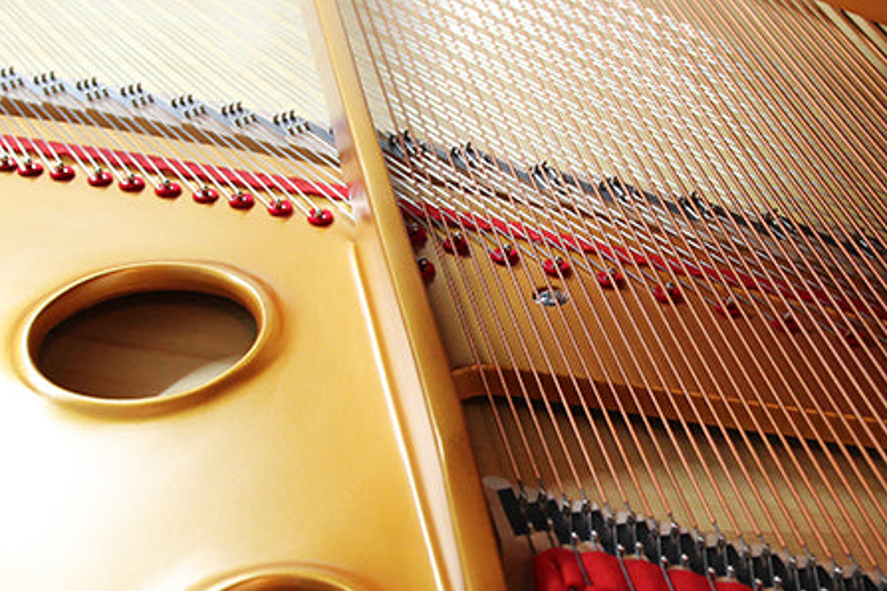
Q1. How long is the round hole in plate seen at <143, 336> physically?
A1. ~9.8 cm

